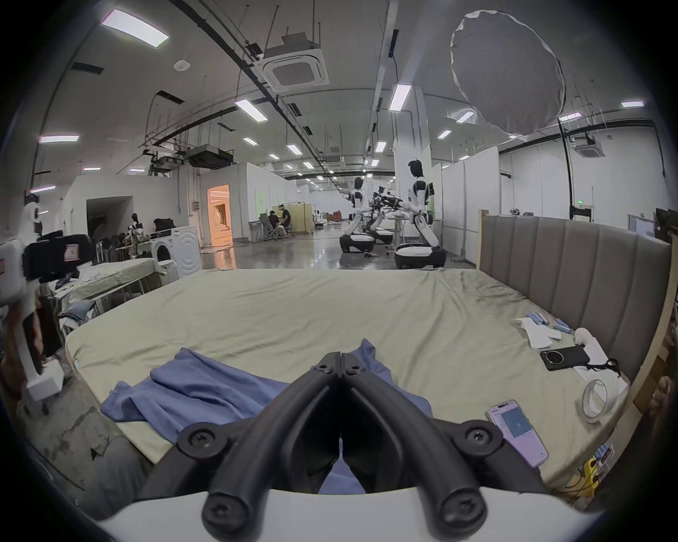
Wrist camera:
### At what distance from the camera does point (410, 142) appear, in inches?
about 204.0 in

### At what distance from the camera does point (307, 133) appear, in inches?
about 295.2 in

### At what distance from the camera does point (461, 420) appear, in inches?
about 9.0 in

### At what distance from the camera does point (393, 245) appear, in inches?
about 193.5 in

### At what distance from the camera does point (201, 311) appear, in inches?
about 25.3 in

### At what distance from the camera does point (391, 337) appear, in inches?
about 19.4 in

